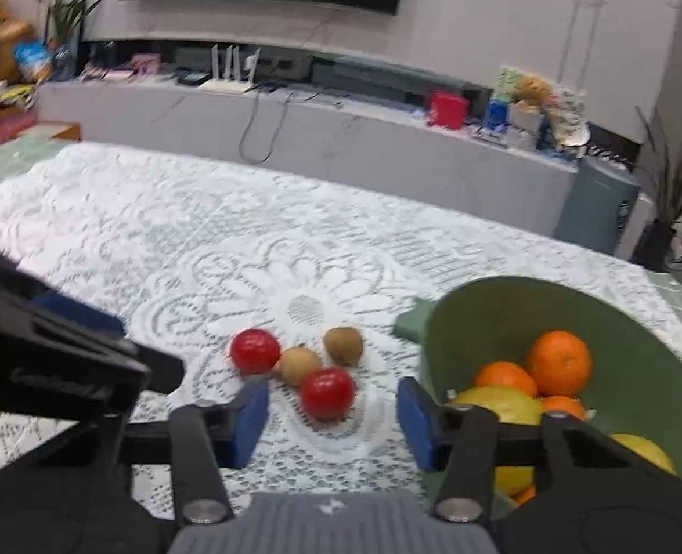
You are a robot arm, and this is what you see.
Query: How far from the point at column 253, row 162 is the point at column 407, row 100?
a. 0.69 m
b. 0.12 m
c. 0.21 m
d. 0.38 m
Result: a
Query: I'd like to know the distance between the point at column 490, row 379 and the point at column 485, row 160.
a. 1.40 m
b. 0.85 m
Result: a
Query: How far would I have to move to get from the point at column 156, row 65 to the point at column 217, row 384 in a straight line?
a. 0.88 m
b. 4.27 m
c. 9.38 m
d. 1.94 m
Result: d
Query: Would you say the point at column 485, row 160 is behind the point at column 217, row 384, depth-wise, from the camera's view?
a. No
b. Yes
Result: b
